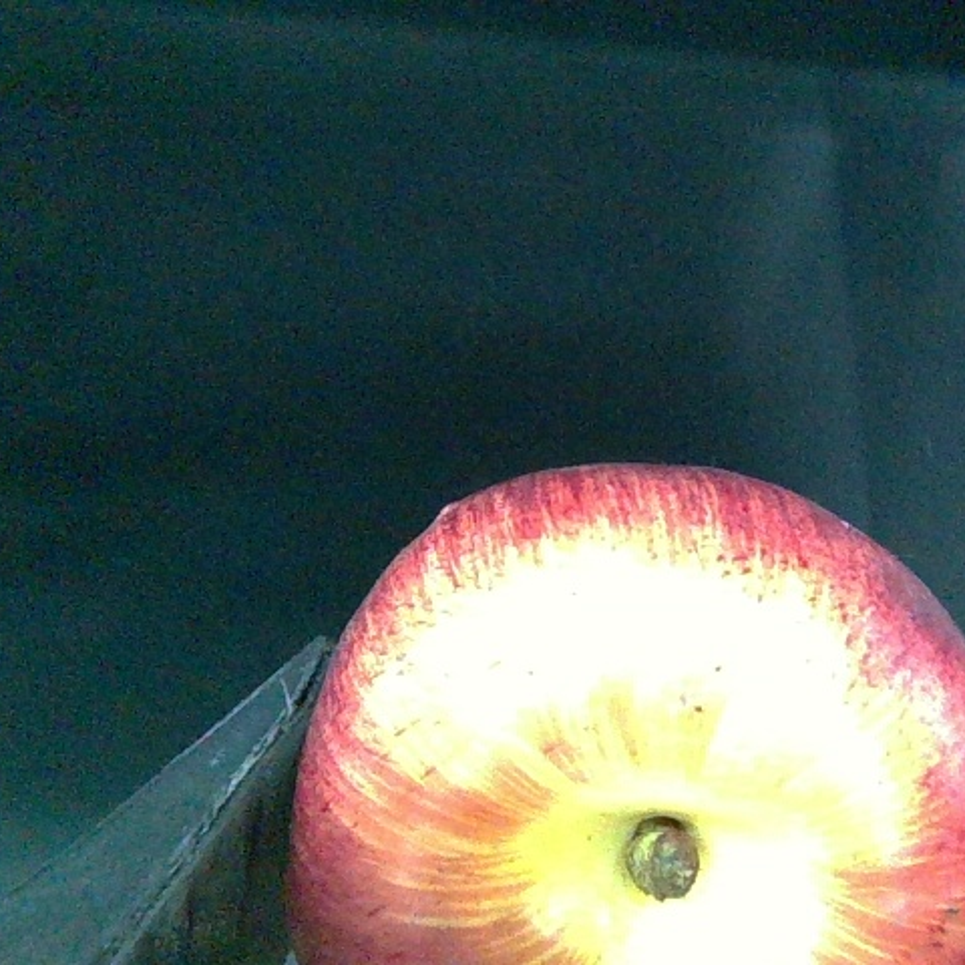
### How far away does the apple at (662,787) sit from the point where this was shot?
2.7 inches.

